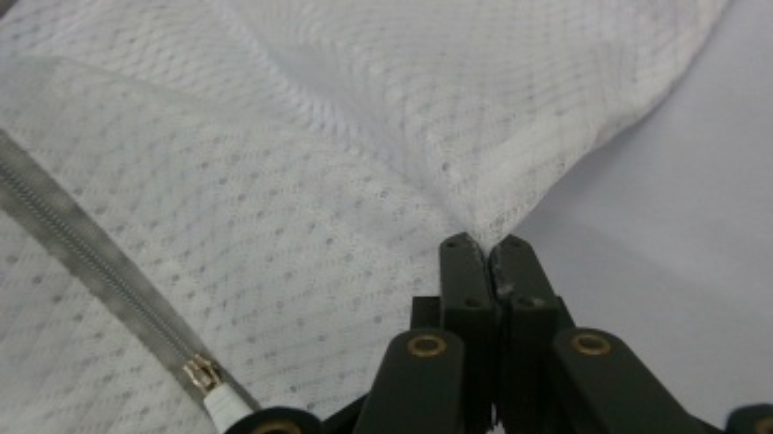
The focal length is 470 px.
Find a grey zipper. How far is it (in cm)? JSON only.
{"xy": [35, 200], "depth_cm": 16.9}
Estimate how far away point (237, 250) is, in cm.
14.7
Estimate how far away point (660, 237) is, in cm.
13.3
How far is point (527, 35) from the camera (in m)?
0.174
